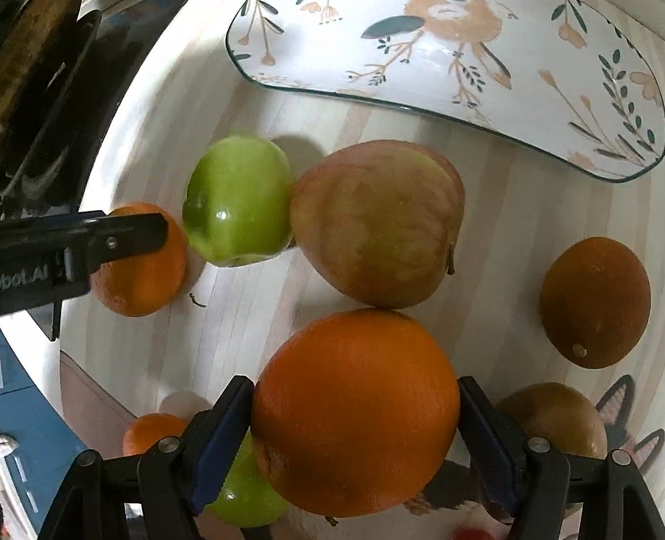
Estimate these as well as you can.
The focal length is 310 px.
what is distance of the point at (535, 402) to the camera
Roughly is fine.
roughly 0.09 m

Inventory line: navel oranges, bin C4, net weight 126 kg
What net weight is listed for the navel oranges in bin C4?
The listed net weight is 126 kg.

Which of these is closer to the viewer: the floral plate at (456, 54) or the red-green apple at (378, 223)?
the red-green apple

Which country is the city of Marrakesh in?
Morocco

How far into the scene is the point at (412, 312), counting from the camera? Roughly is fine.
roughly 0.14 m

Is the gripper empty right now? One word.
No

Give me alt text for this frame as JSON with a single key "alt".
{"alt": "Wrist-camera view of a black gripper holding an orange over a table with assorted fruit and a floral plate"}

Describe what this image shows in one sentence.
A black two-fingered gripper holds an orange above a light striped surface with apples, other round fruit and part of a floral-patterned plate.

